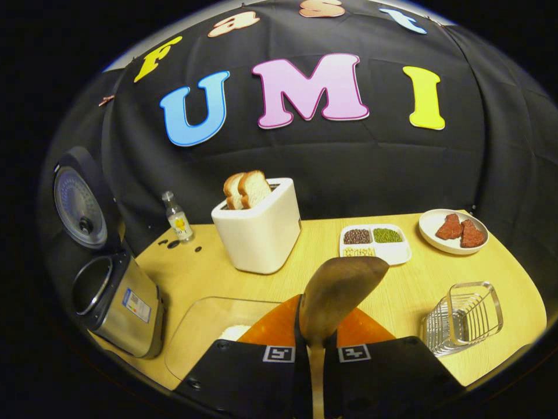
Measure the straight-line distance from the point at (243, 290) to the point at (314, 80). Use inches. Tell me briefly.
My estimate is 27.0 inches.

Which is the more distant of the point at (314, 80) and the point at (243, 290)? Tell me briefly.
The point at (314, 80) is the more distant one.

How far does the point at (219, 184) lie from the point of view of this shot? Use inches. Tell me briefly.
It's 26.2 inches away.

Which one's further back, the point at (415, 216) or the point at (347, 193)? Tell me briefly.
The more distant is the point at (347, 193).

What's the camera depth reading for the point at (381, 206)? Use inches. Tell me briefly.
I'd estimate 23.4 inches.

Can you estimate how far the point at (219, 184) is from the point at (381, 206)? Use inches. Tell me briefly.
roughly 23.7 inches

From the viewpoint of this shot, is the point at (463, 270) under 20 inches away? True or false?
True.

